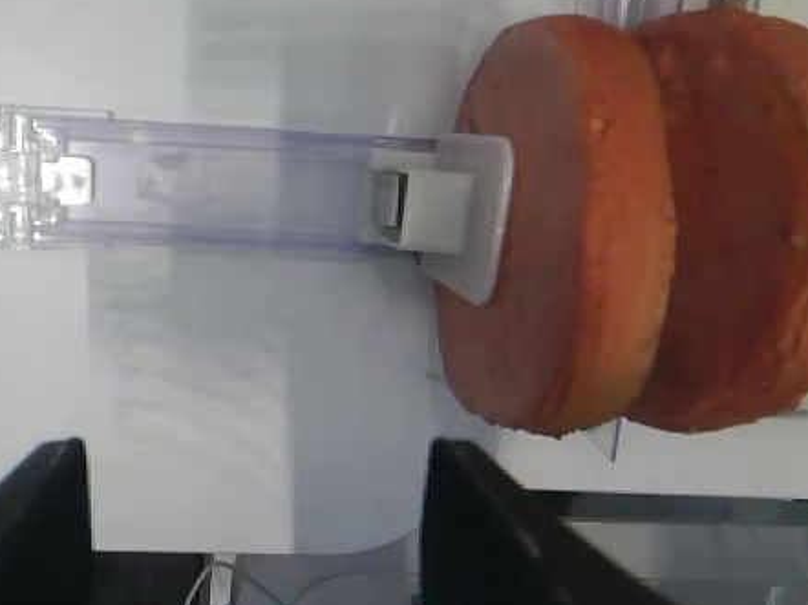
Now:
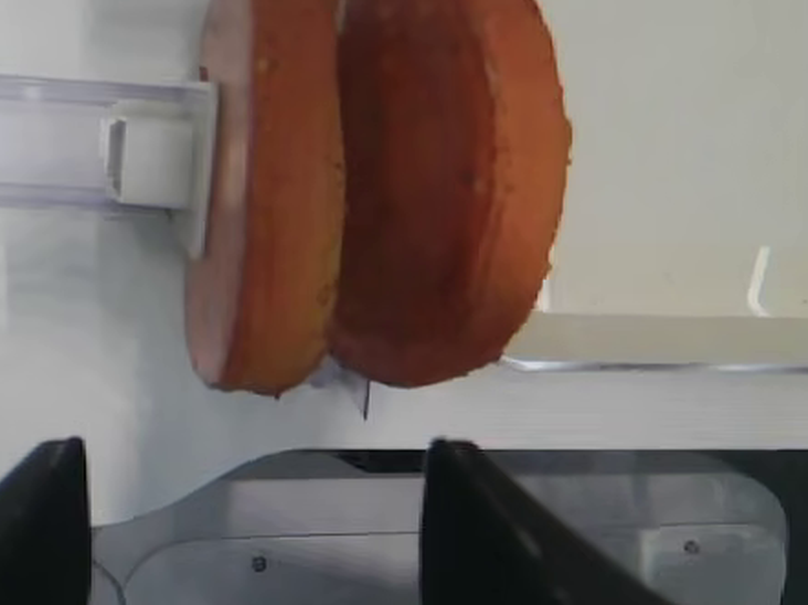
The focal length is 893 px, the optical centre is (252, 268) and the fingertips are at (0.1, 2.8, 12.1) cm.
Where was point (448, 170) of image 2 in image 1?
[757, 224]
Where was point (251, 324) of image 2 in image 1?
[574, 367]
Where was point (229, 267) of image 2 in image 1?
[549, 314]
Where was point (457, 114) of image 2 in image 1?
[771, 169]
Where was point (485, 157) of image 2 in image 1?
[806, 211]
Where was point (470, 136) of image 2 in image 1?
[786, 191]
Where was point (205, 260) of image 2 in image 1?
[493, 306]
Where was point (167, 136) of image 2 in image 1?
[444, 187]
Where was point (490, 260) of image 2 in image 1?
out of view
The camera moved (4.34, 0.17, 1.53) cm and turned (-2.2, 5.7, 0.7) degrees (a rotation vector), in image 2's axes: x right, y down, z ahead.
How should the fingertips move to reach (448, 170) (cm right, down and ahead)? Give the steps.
In image 1: (757, 224)
Lens distortion: small
Corrected for the turn = (757, 224) rotated by (2.2, -5.7, -0.7) degrees = (646, 187)
Disparity in x = 646 - 448 = 198 px
Pixels from centre = 646 - 252 = 394 px
Depth = (focal length * move right - pixels from centre * move ahead) / disparity = (893 * 4.34 - 394 * 1.53) / 198 = (3875.62 - 602.82) / 198 = 3272.8 / 198 = 16.5 cm
Right of the camera = (x - centre x) * depth / focal length = (448 - 252) * 16.5 / 893 = 3.6 cm
Down from the camera = (y - centre y) * depth / focal length = (170 - 268) * 16.5 / 893 = -1.8 cm
Offset = (right, down, depth) - fingertips = (3.6, -1.8, 16.5) - (0.1, 2.8, 12.1) = (3.5, -4.6, 4.4) cm
Would the fingertips close on that exact spot? no
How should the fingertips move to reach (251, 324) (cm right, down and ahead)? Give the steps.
In image 1: (574, 367)
Lens distortion: small
Corrected for the turn = (574, 367) rotated by (2.2, -5.7, -0.7) degrees = (477, 327)
Disparity in x = 477 - 251 = 226 px
Pixels from centre = 477 - 252 = 225 px
Depth = (focal length * move right - pixels from centre * move ahead) / disparity = (893 * 4.34 - 225 * 1.53) / 226 = (3875.62 - 344.25) / 226 = 3531.37 / 226 = 15.6 cm
Right of the camera = (x - centre x) * depth / focal length = (251 - 252) * 15.6 / 893 = 0.0 cm
Down from the camera = (y - centre y) * depth / focal length = (324 - 268) * 15.6 / 893 = 1.0 cm
Offset = (right, down, depth) - fingertips = (0.0, 1.0, 15.6) - (0.1, 2.8, 12.1) = (-0.1, -1.8, 3.5) cm
Would the fingertips close on that exact spot? no
